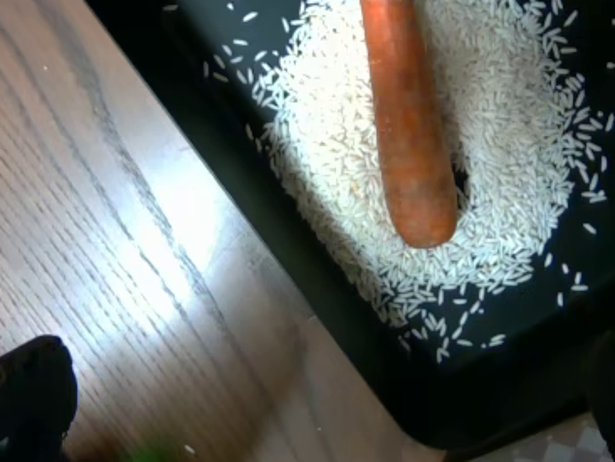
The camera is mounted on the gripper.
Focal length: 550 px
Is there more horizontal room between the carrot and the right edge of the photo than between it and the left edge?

no

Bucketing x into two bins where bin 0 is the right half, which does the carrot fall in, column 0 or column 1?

column 0

